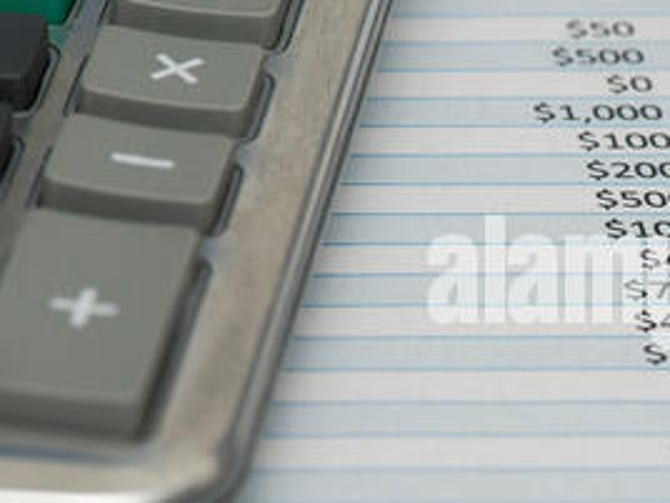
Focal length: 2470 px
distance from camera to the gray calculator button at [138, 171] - 21.2 cm
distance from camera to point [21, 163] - 21.7 cm
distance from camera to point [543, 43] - 26.7 cm
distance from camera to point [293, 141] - 22.4 cm
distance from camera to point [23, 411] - 20.0 cm
